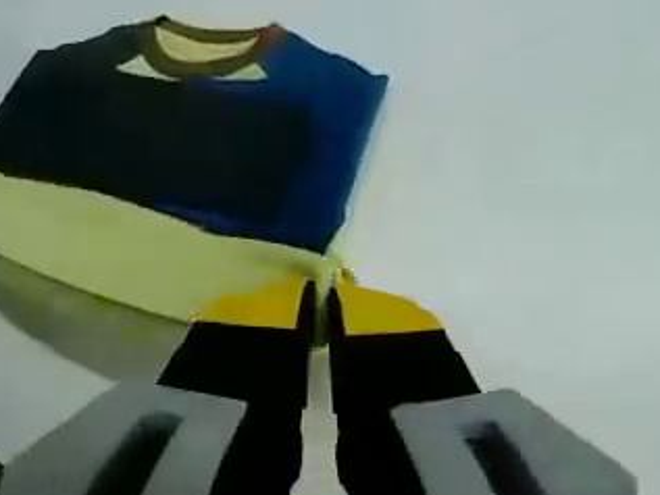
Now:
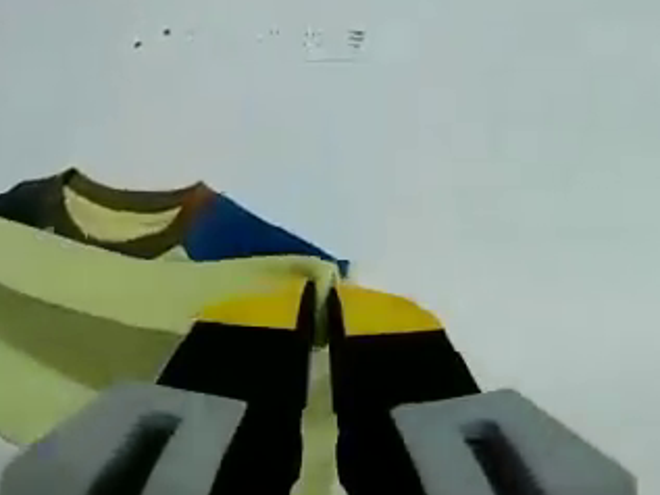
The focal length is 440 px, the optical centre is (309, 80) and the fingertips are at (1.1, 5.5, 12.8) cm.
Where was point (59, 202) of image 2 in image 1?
[151, 37]
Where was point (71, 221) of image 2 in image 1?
[162, 50]
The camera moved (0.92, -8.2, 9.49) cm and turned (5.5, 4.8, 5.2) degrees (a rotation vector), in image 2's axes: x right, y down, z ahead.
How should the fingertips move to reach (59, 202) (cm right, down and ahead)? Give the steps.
In image 1: (151, 37)
Lens distortion: too large to triangulate
Estimated depth ~ 29.4 cm
Right of the camera ~ -19.6 cm
Down from the camera ~ 9.6 cm
Offset = (right, down, depth) - fingertips = (-19.6, 9.6, 29.4) - (1.1, 5.5, 12.8) = (-20.7, 4.1, 16.6) cm
Between the fingers? no
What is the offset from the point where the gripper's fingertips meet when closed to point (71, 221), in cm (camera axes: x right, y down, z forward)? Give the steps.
In image 1: (162, 50)
Lens distortion: too large to triangulate
Estimated depth ~ 28.1 cm
Right of the camera ~ -17.7 cm
Down from the camera ~ 10.5 cm
Offset = (right, down, depth) - fingertips = (-17.7, 10.5, 28.1) - (1.1, 5.5, 12.8) = (-18.8, 5.0, 15.3) cm
Between the fingers? no
